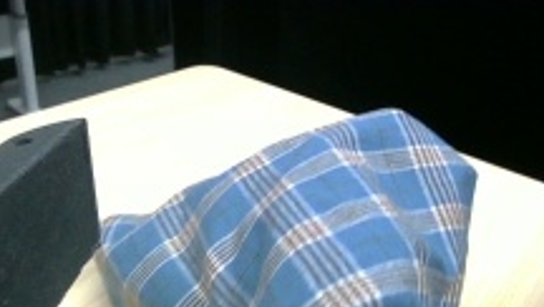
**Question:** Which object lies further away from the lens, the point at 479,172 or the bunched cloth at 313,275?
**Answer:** The farther one is the point at 479,172.

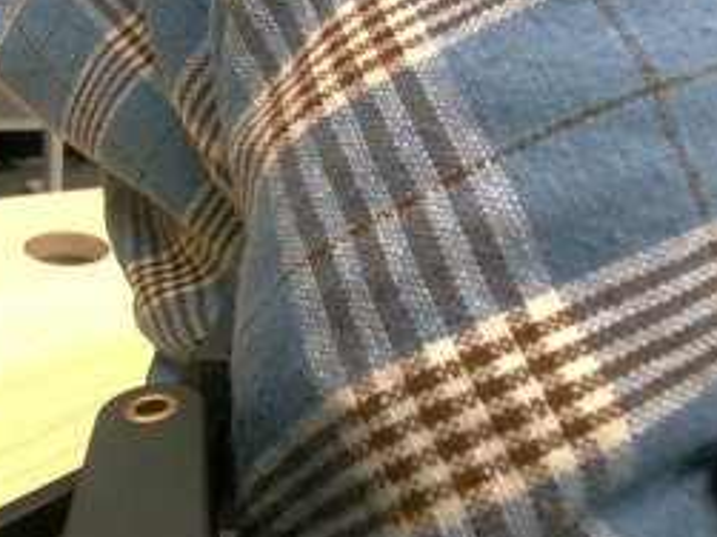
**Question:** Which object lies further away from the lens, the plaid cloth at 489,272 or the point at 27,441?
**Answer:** The farther one is the point at 27,441.

